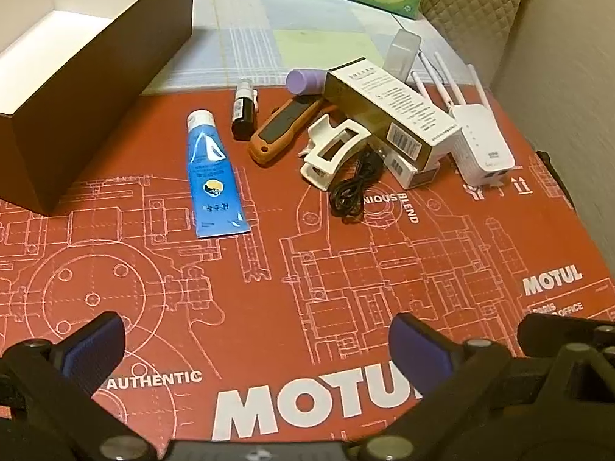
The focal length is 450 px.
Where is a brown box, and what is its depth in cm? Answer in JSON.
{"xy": [3, 94], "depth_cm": 47.7}
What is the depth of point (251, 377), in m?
0.307
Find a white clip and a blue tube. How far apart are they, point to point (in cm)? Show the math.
White clip: pixel (321, 168), depth ≈ 41.2 cm
Blue tube: pixel (216, 201), depth ≈ 40.3 cm
Offset in the image plane ≈ 10.0 cm
Depth offset = 41.2 − 40.3 = 0.9 cm
Total distance = √(offset in the image plane² + depth offset²) = √(10.0² + 0.9²) = 10.0 cm
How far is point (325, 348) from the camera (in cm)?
32.7
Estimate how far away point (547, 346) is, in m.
0.154
